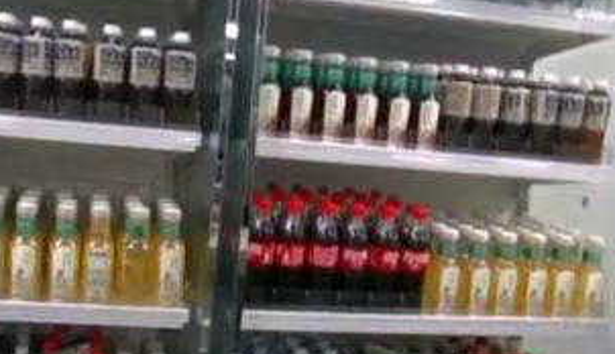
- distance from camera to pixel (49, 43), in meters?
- Depth: 1.3 metres.
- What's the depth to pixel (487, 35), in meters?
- Pixel (487, 35) sits about 1.8 metres away.
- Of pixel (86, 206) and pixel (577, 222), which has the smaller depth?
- Should be pixel (86, 206).
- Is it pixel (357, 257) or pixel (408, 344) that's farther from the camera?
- It would be pixel (408, 344).
